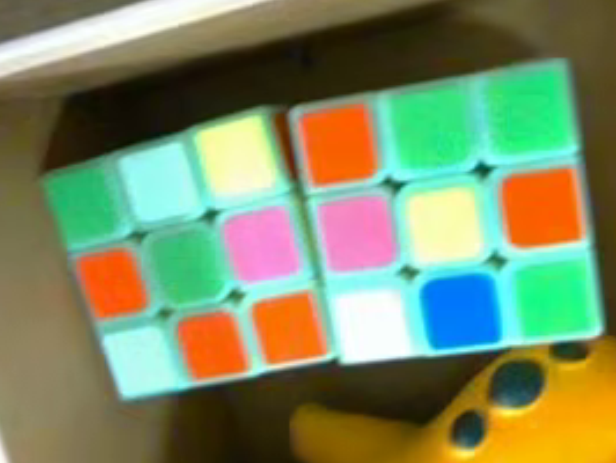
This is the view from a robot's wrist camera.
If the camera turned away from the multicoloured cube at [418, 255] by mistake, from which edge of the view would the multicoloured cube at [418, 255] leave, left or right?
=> right
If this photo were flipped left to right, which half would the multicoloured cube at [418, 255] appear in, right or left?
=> left
